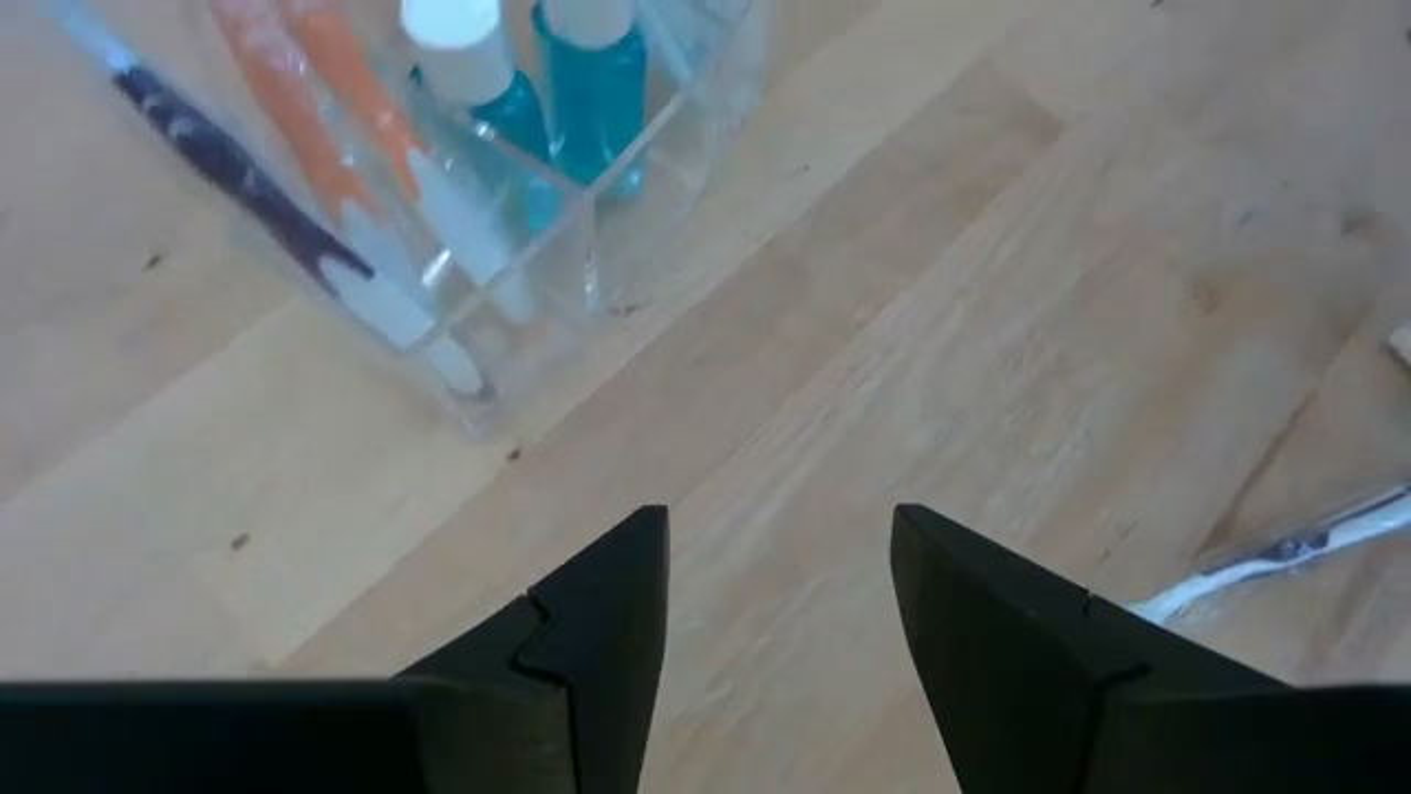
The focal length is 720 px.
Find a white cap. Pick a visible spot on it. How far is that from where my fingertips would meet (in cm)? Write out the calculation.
Where the fingertips would meet: at (777, 529), depth ≈ 11.0 cm
White cap: at (477, 73), depth ≈ 17.1 cm
Ahead = object depth − fingertip depth = 17.1 − 11.0 = 6.1 cm
Right of the fingertips ≈ -6.6 cm
Down from the fingertips ≈ -9.9 cm
Straight-line distance = √(ahead² + right² + down²) = √(6.1² + (-6.6)² + (-9.9)²) = 13.4 cm
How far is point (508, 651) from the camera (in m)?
0.06
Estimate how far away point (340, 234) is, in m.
0.17
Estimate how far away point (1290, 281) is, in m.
0.29
